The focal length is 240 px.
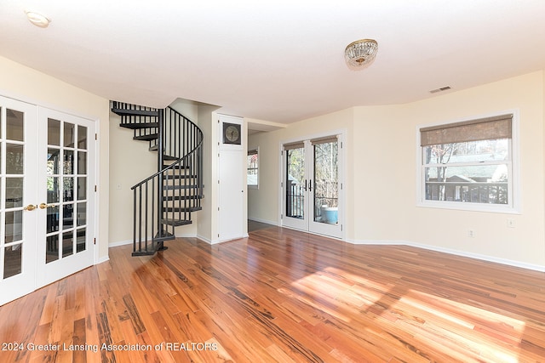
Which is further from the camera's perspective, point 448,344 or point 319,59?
point 319,59

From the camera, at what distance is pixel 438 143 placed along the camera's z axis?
3922mm

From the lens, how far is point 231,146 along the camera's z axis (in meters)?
4.84

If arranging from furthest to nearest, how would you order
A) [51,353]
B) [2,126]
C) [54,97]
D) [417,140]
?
[417,140], [54,97], [2,126], [51,353]

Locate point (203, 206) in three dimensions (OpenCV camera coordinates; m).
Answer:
(-1.43, 0.51, 4.87)

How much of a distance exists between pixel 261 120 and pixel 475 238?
4.40 metres

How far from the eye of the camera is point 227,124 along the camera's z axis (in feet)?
15.8

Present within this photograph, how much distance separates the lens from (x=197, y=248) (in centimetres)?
420

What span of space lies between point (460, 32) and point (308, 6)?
145 cm

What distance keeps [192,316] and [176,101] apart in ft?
13.7

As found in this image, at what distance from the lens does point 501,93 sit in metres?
3.30

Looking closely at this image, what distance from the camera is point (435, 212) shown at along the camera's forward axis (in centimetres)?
399

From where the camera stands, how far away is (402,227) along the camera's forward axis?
4.36 meters

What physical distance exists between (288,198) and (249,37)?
4272mm

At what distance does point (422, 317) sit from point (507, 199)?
2.52 meters

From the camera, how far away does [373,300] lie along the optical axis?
2385 millimetres

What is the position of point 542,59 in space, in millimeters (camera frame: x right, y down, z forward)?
(3033, -1380, 2664)

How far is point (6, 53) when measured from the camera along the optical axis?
2309 mm

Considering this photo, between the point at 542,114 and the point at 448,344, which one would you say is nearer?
the point at 448,344

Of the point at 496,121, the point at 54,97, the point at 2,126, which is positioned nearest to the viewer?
the point at 2,126

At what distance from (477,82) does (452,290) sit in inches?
112

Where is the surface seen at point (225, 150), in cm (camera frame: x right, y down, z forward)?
(-95, -63, 477)

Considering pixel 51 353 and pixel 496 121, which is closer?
pixel 51 353
